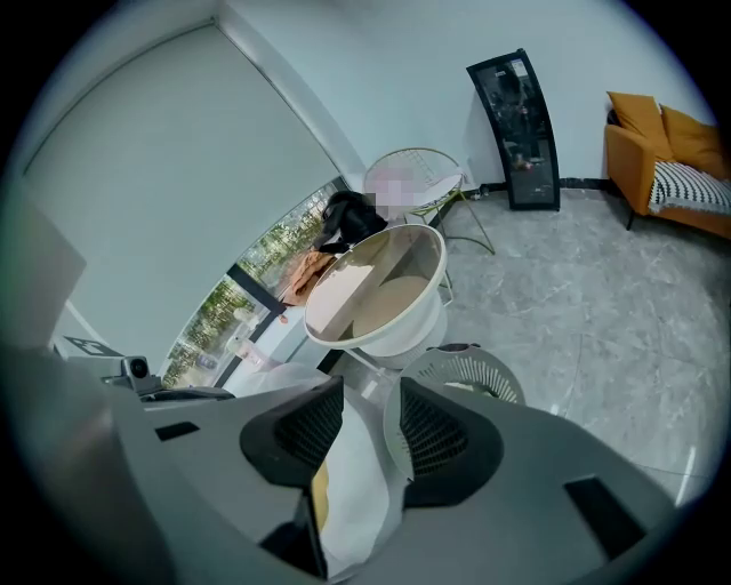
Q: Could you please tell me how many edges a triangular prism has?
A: Nine edges
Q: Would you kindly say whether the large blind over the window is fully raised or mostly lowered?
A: Mostly lowered
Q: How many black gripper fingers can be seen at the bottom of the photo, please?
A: There are two black gripper fingers.
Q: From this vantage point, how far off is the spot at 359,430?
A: 0.392 m.
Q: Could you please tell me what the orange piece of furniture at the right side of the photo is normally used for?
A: It is a sofa, which is normally used for sitting or relaxing on.
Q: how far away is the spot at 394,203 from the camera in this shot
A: Somewhere near 0.847 m.
